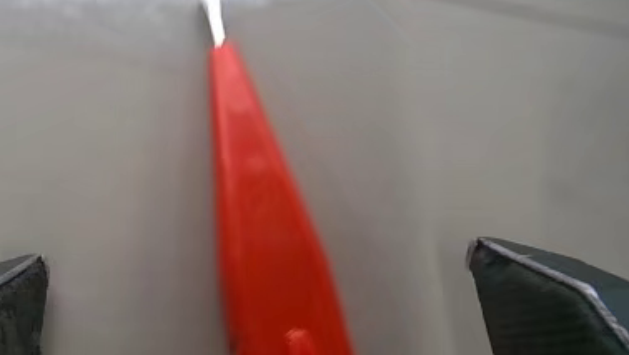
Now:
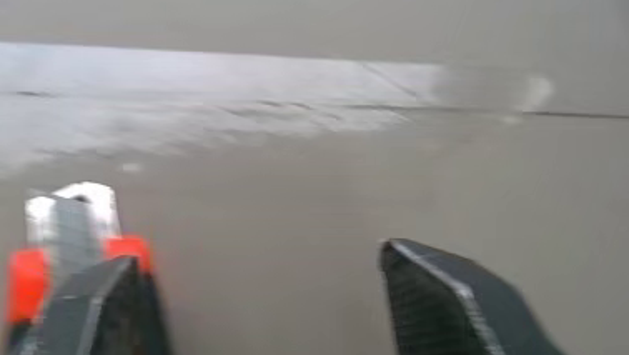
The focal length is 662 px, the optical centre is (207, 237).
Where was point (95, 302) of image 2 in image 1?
on the gripper
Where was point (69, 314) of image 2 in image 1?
on the gripper
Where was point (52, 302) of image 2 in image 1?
on the gripper
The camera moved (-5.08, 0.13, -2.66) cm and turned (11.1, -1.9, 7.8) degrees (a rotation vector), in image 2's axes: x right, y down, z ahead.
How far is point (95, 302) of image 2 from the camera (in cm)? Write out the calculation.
In image 1: it moves with the camera, so can't triangulate
Depth ≈ 7.9 cm
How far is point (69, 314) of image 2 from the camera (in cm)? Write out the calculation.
In image 1: it moves with the camera, so can't triangulate
Depth ≈ 7.6 cm
